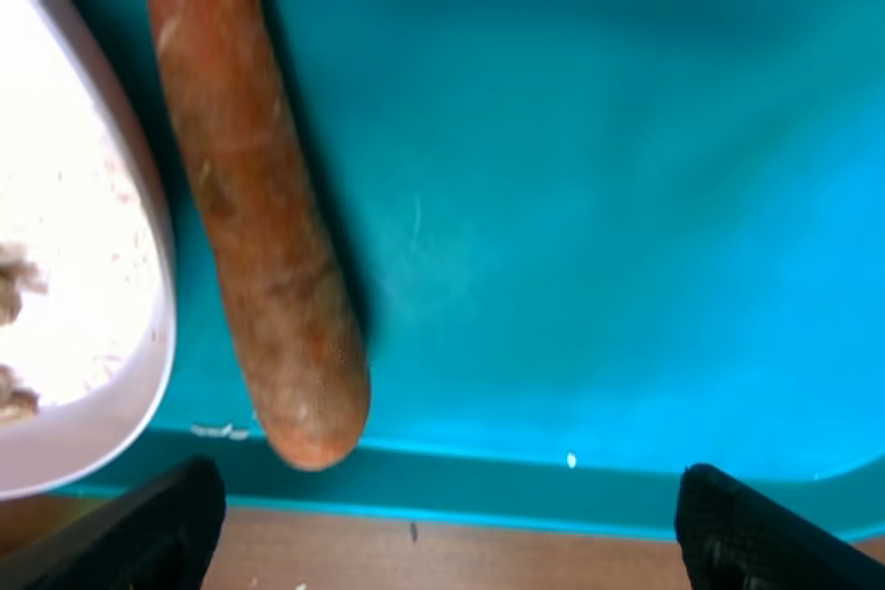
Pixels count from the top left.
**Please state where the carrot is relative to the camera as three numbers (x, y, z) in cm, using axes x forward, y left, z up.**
(10.5, 3.2, -0.3)

